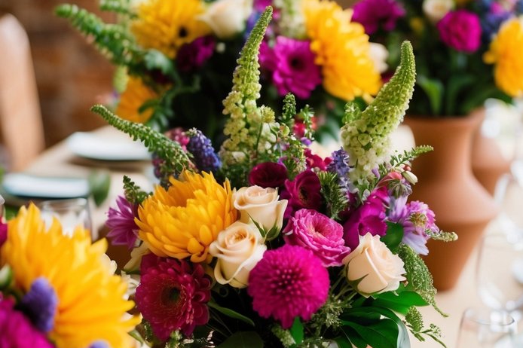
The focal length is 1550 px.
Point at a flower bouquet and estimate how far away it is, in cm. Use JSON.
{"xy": [280, 241], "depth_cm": 143.0}
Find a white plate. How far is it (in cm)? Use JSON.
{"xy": [107, 148], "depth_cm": 318.5}
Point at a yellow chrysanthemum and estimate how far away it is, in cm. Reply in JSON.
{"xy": [340, 49], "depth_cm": 206.8}
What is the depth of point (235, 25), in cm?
213.3
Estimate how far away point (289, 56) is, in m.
2.073
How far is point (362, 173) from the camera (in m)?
1.465
